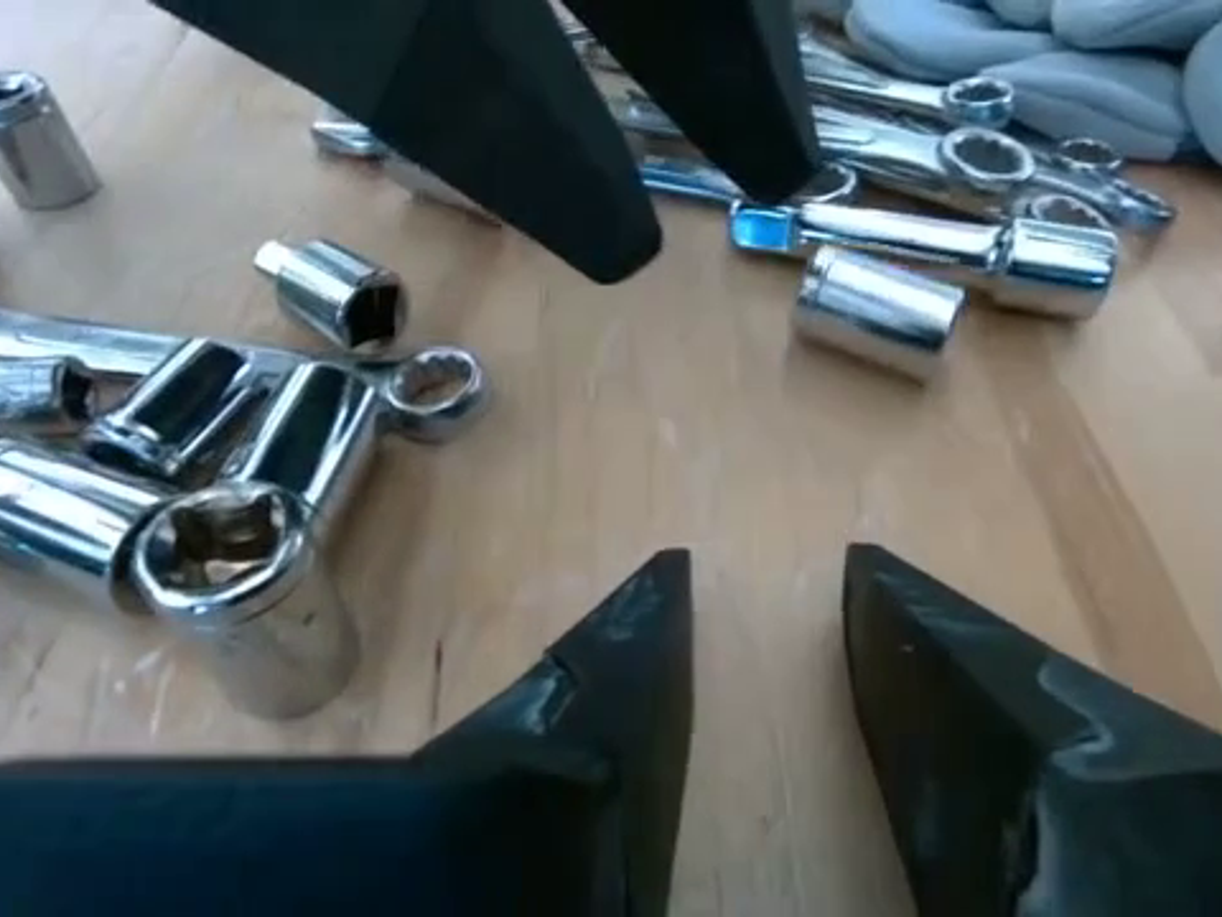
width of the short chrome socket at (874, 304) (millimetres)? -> 17mm.
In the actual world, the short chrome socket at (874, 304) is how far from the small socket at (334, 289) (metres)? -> 0.088m.
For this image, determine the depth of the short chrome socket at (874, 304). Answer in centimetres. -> 13.9cm.
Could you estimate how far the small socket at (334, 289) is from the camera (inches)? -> 5.2in.
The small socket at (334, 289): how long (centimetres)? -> 2.8cm.
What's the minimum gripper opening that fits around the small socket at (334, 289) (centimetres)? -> 1.4cm.
